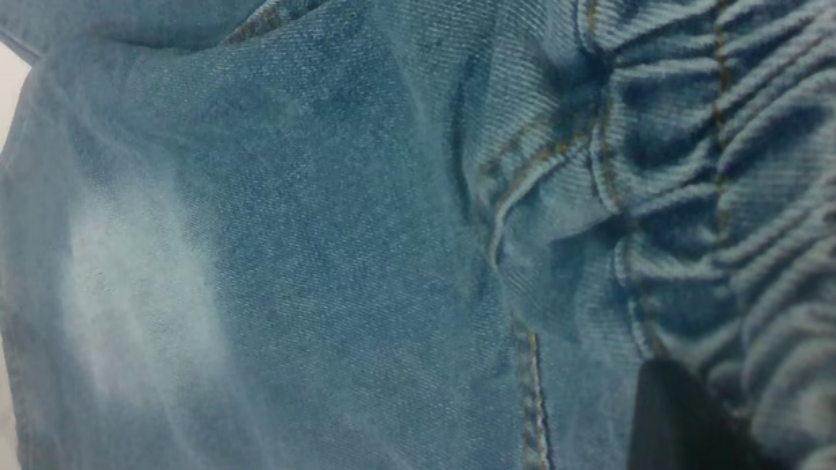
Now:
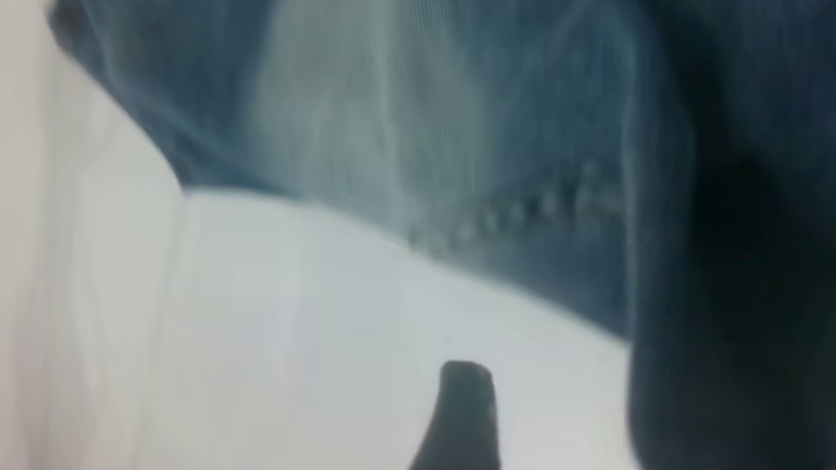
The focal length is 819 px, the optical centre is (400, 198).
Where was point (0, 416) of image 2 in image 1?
out of view
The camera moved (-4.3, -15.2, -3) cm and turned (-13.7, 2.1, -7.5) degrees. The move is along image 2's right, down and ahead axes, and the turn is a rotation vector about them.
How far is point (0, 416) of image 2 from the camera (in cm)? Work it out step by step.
Same point in image 1: out of view, so can't triangulate
Depth ≈ 62.1 cm
